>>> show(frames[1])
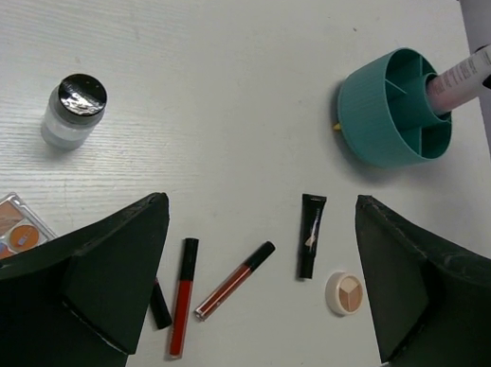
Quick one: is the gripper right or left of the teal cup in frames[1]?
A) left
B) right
A

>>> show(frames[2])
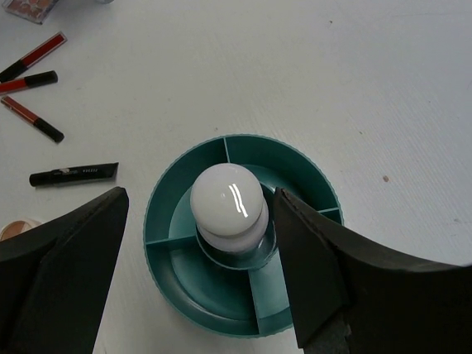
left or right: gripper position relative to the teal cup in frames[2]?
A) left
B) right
B

